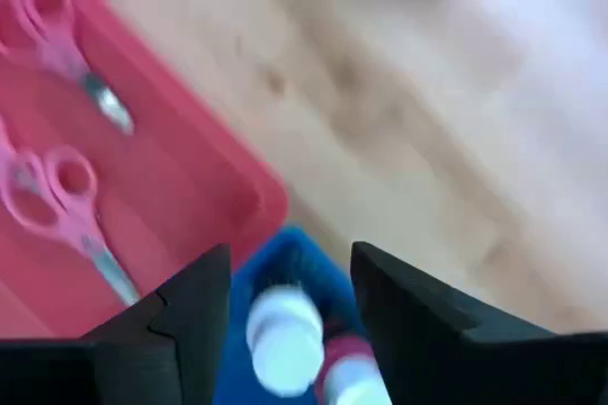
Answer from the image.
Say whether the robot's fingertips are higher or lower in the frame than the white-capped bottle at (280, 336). The robot's fingertips are higher in the frame.
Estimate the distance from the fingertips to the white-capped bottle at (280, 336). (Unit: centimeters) 4.0 cm from the fingertips.
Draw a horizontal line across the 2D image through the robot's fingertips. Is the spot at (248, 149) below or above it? In the 2D image, the spot at (248, 149) is above the robot's fingertips.
